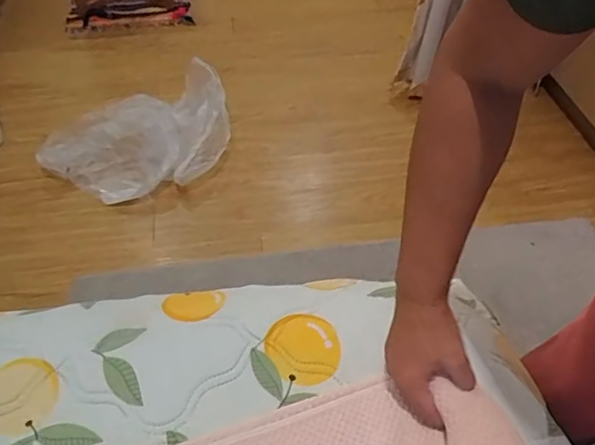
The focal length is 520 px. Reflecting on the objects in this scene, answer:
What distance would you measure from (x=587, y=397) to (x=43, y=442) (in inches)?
23.37

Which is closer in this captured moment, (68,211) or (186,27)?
(68,211)

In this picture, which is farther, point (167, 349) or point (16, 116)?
point (16, 116)

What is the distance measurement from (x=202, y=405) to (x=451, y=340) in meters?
0.271

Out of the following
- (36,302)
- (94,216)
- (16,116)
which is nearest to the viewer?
(36,302)

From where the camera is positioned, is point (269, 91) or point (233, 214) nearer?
point (233, 214)

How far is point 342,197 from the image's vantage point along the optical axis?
141.7 cm

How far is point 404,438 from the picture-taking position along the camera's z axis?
52.1cm

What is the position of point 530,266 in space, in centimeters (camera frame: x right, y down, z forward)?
(56.4, 10.6, 126.5)

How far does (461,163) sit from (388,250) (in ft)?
2.815

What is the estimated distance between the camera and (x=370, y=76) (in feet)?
5.840

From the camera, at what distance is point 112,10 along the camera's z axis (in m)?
2.088

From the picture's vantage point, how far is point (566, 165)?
1.472 metres

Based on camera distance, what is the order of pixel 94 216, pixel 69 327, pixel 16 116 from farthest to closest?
pixel 16 116 → pixel 94 216 → pixel 69 327

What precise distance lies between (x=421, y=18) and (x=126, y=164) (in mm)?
931

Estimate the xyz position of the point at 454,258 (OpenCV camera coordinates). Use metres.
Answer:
(0.144, 0.033, 0.482)

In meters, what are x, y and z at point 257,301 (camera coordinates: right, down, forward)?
(-0.050, 0.100, 0.661)

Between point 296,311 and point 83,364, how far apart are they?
9.85 inches

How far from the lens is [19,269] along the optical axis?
1.265m

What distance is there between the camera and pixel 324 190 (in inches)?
56.53

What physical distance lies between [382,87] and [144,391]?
141.8cm

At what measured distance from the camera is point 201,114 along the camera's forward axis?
1.528 meters

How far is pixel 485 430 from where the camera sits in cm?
48.6
